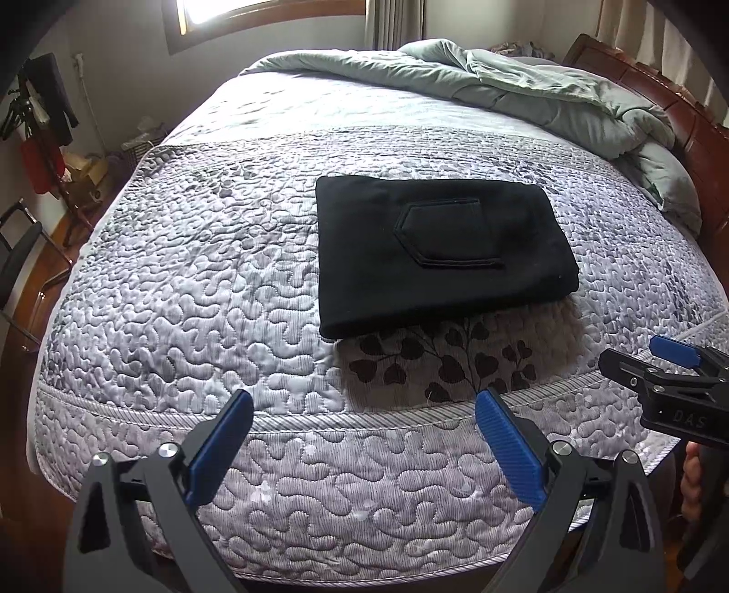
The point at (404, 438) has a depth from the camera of 21.1cm.
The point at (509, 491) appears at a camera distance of 18.0cm.
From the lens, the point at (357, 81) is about 79.9cm away.
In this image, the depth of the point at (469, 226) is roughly 27.6cm.
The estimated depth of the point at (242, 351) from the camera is 24.4cm.
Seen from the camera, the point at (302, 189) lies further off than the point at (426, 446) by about 17.0cm.
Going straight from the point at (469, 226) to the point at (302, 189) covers 24.1cm.
